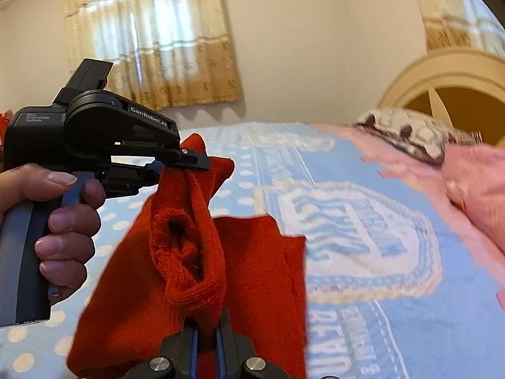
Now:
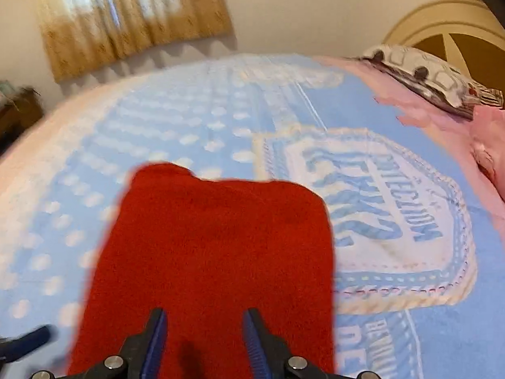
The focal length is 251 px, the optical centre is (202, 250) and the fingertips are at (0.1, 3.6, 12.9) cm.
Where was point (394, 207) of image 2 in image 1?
[365, 234]
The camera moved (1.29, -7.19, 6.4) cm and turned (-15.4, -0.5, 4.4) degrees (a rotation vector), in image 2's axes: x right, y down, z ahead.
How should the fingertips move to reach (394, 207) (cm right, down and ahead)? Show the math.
In image 1: (365, 234)
Lens distortion: too large to triangulate
Depth by eye ~ 22.5 cm
Right of the camera ~ 22.3 cm
Down from the camera ~ -5.1 cm
From the fingertips = (right, down, depth) - fingertips = (22.3, -5.1, 22.5) - (0.1, 3.6, 12.9) = (22.2, -8.7, 9.6) cm
Between the fingers? no
